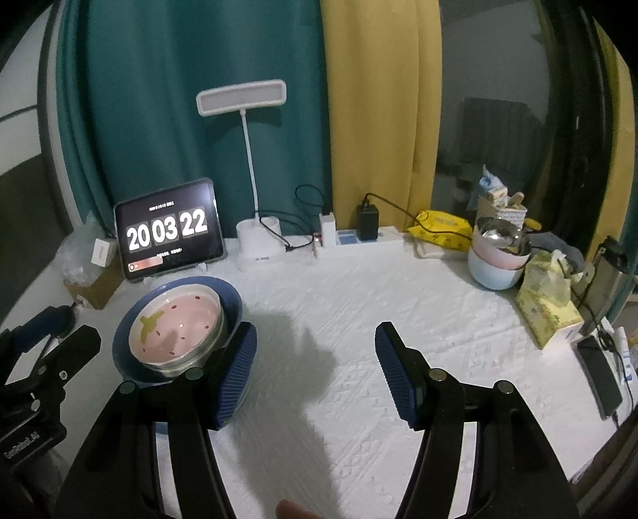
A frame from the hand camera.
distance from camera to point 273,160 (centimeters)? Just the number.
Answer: 46.7
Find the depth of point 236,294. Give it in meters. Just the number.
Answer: 0.260
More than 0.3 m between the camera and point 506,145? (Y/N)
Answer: Y
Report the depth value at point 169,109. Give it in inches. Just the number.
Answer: 15.5
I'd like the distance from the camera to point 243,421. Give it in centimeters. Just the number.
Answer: 23.1
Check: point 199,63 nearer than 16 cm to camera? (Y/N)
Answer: N
